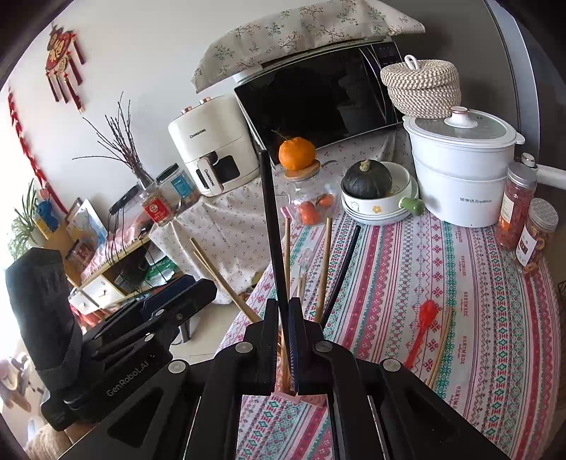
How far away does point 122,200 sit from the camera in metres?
0.852

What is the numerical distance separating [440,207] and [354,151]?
0.328 metres

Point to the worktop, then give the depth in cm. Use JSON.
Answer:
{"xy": [460, 283], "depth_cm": 25.4}

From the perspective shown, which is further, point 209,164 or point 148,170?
point 148,170

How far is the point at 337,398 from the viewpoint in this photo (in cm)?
5.4

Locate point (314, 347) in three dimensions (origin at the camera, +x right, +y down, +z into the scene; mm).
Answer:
(12, 40, 81)

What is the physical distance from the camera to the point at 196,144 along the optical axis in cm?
54.2

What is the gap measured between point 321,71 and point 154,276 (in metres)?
0.962

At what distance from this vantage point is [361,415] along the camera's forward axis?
4.6 centimetres

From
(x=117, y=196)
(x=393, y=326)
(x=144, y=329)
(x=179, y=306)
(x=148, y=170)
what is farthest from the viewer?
(x=117, y=196)

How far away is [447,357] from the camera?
0.197 m

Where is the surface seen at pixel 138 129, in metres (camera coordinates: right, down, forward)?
(-0.628, -0.511, 0.674)

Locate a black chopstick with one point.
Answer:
(271, 226)

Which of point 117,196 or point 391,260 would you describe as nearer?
point 391,260

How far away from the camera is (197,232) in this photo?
0.714m

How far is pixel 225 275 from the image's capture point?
74.1 cm

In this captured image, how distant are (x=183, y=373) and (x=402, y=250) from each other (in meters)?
0.380

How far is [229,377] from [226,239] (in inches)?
27.72

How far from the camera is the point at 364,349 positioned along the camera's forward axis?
26.6cm
